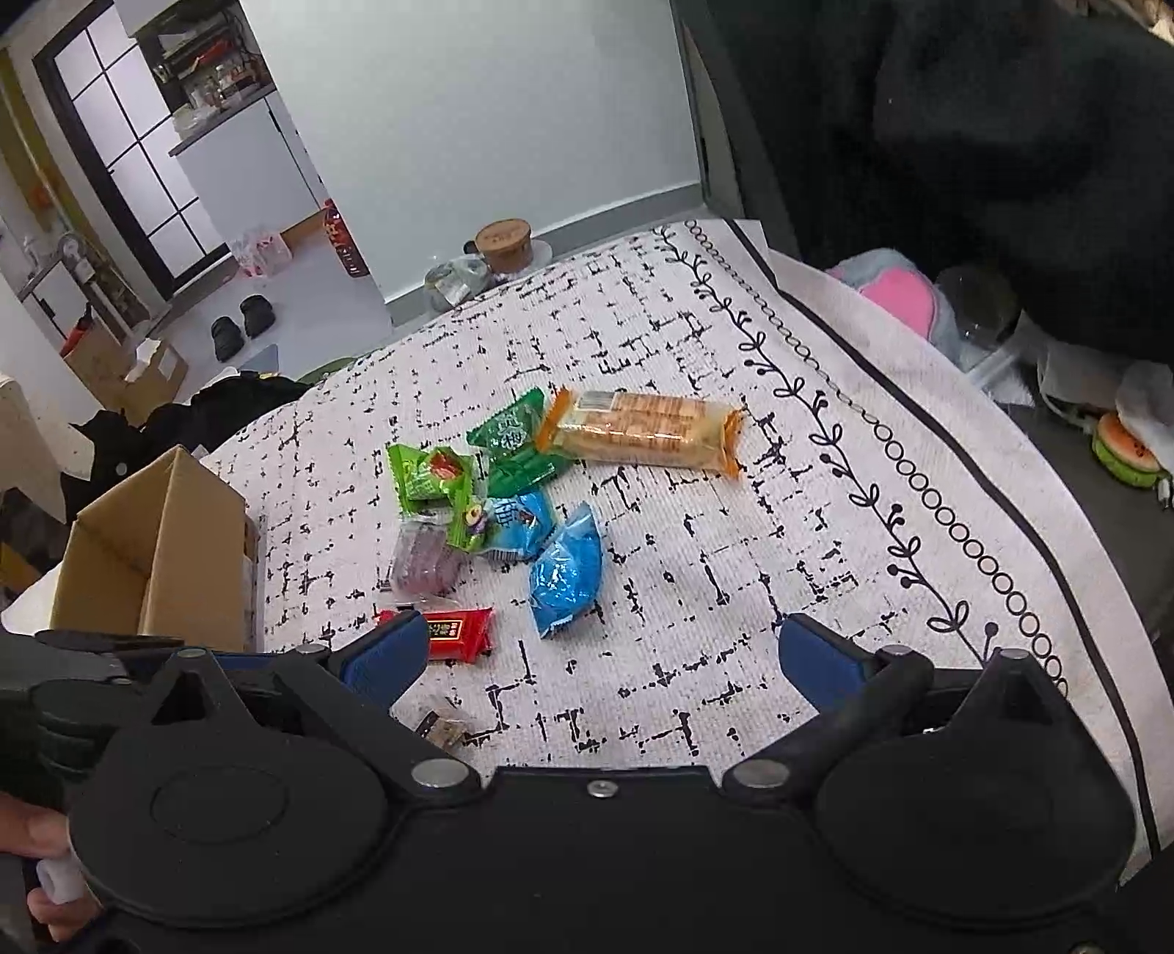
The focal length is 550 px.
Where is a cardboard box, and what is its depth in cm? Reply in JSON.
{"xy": [181, 534], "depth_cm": 27.0}
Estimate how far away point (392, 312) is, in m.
1.329
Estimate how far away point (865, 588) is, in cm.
22.3
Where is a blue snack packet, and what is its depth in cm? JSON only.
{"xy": [564, 577], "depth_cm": 24.7}
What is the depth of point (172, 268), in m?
2.210
